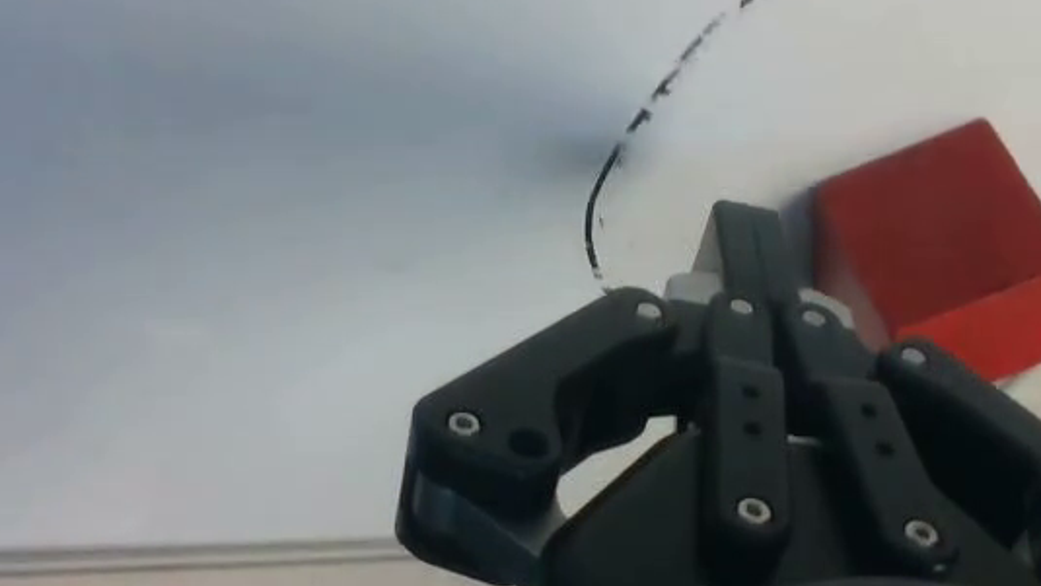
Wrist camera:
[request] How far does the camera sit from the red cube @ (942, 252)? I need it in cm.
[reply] ~29.0 cm.
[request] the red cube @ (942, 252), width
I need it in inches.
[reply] ~1.9 in.
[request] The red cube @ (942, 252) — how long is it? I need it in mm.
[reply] ~69 mm.
